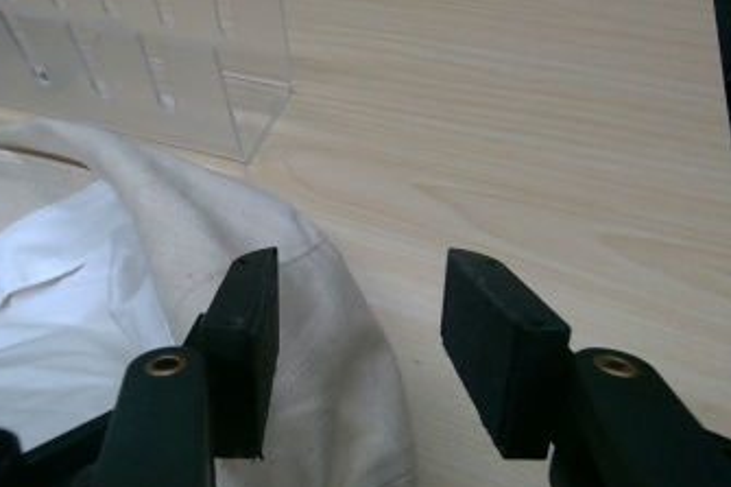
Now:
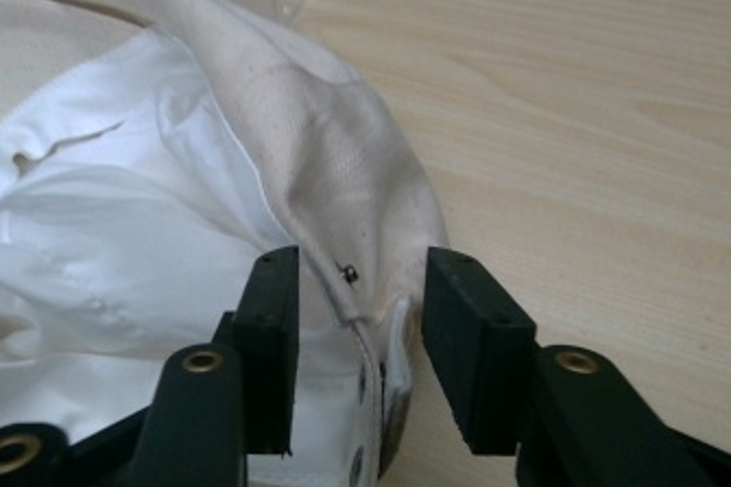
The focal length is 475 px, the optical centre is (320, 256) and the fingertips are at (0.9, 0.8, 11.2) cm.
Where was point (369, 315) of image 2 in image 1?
out of view
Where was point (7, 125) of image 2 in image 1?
out of view
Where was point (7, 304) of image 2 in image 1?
out of view
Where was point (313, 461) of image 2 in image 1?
out of view
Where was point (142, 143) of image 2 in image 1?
[97, 293]
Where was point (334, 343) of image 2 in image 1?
out of view
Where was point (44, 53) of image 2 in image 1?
[3, 200]
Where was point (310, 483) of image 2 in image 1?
out of view
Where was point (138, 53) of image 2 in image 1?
[98, 199]
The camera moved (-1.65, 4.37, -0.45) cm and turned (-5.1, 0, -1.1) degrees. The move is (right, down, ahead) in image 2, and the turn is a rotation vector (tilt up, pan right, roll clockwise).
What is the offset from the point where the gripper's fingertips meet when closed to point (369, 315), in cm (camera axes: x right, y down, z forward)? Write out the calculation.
Match in image 1: out of view, so can't triangulate
Estimated depth ≈ 12.2 cm
Right of the camera = (x - centre x) × depth / focal length = (369 - 320) × 12.2 / 475 = 1.3 cm
Down from the camera = (y - centre y) × depth / focal length = (315 - 256) × 12.2 / 475 = 1.5 cm
Offset = (right, down, depth) - fingertips = (1.3, 1.5, 12.2) - (0.9, 0.8, 11.2) = (0.4, 0.7, 1.0) cm
Between the fingers? maybe
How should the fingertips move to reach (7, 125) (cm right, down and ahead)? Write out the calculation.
Match in image 1: out of view, so can't triangulate
Estimated depth ≈ 19.8 cm
Right of the camera ≈ -13.2 cm
Down from the camera ≈ -5.5 cm
Offset = (right, down, depth) - fingertips = (-13.2, -5.5, 19.8) - (0.9, 0.8, 11.2) = (-14.1, -6.3, 8.6) cm
Between the fingers? no
